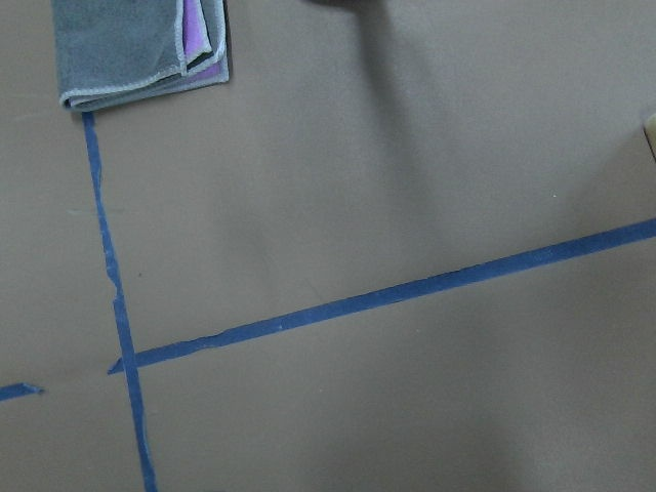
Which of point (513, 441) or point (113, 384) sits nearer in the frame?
point (513, 441)

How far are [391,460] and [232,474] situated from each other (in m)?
0.104

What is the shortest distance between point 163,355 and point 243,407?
67 mm

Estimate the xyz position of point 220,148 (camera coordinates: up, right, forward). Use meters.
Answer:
(0.067, -0.076, 0.331)

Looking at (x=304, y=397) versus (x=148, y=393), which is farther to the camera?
(x=148, y=393)

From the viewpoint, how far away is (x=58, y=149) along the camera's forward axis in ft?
1.186

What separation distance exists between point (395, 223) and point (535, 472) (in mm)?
164

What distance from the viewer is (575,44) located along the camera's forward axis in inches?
11.25

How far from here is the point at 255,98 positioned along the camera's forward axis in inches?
12.96

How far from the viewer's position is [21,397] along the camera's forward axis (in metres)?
0.348

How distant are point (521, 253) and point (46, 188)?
342 millimetres

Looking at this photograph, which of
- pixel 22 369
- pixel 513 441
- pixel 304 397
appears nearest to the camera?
pixel 513 441

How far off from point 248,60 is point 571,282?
255 millimetres

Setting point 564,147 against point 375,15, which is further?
point 375,15

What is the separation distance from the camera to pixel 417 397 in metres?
0.287

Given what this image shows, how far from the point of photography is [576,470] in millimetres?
264

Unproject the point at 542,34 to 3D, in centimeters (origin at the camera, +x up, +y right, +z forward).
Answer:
(12.9, 13.1, 29.1)

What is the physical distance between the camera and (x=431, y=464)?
0.924ft

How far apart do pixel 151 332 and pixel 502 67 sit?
0.290m

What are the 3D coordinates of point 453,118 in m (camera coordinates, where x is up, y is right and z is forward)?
(0.079, 0.078, 0.298)

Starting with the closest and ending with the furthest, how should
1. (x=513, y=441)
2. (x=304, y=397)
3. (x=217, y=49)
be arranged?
(x=513, y=441) → (x=304, y=397) → (x=217, y=49)

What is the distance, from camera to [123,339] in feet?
1.096

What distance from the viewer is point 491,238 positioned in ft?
0.938
